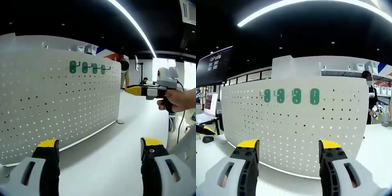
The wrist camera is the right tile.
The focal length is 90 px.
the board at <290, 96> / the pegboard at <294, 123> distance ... 8 cm
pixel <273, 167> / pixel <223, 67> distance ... 79 cm
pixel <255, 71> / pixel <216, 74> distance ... 382 cm
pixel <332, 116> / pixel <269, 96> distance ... 21 cm
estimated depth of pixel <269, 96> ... 28 cm
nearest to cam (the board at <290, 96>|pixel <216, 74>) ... The board at <290, 96>
